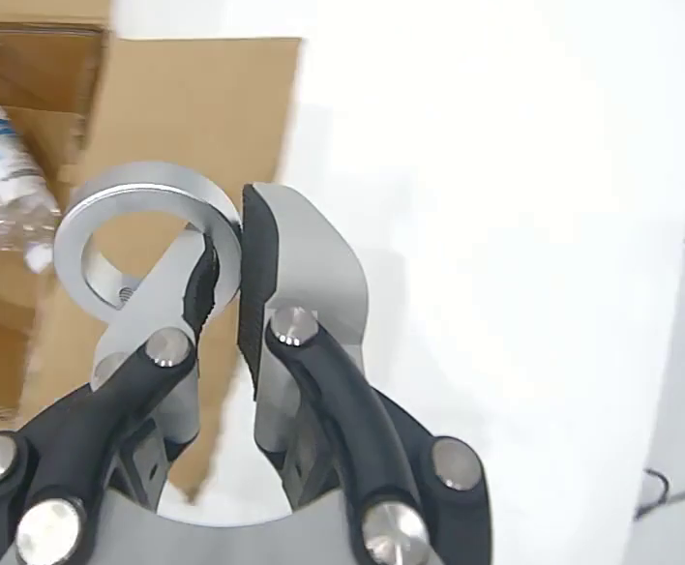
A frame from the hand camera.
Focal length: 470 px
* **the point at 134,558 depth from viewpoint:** 2.4 inches
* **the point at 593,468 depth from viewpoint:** 15.0 inches
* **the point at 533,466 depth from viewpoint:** 15.1 inches
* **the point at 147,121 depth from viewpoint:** 9.2 inches
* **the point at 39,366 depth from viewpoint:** 9.8 inches
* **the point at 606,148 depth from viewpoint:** 14.7 inches
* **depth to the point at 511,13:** 14.8 inches
